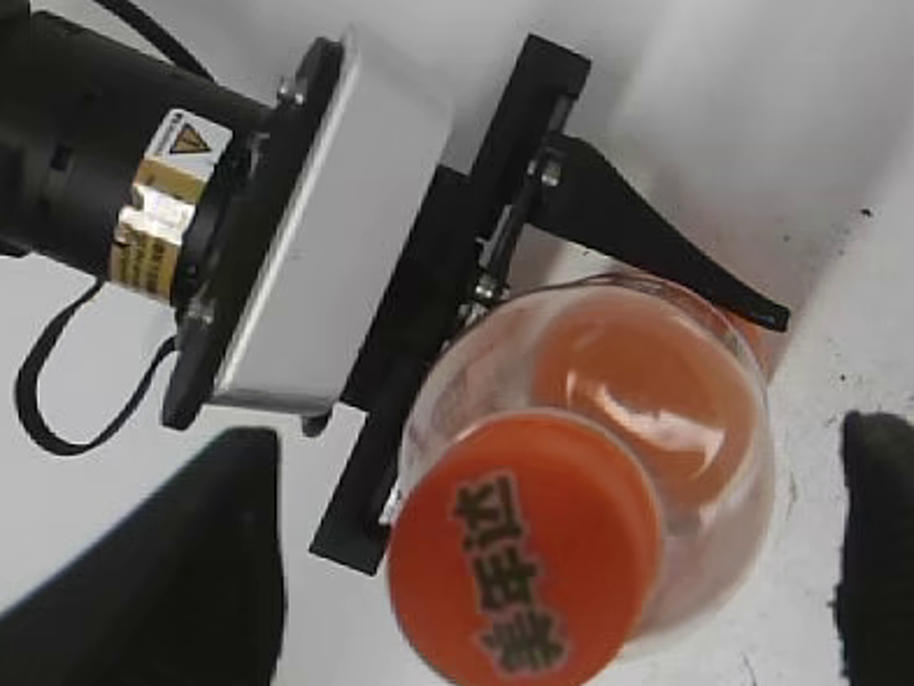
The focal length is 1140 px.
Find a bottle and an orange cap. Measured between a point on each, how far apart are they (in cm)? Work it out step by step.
Bottle: pixel (584, 461), depth ≈ 13.1 cm
Orange cap: pixel (524, 566), depth ≈ 12.7 cm
Gap in the image plane ≈ 1.3 cm
Depth gap = 13.1 - 12.7 = 0.4 cm
Distance = sqrt(gap in the image plane^2 + depth gap^2) = sqrt(1.3^2 + 0.4^2) = 1.4 cm
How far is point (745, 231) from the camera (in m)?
0.356
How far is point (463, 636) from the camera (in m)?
0.128
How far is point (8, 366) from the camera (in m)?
0.399
